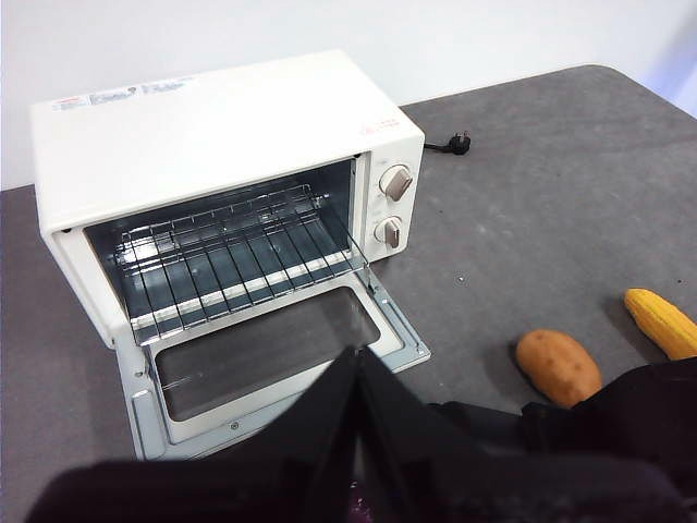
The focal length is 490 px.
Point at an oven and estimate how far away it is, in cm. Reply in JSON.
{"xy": [219, 110], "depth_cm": 52.1}
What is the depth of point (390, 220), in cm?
57.8
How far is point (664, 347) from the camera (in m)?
0.571
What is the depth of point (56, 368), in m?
0.539
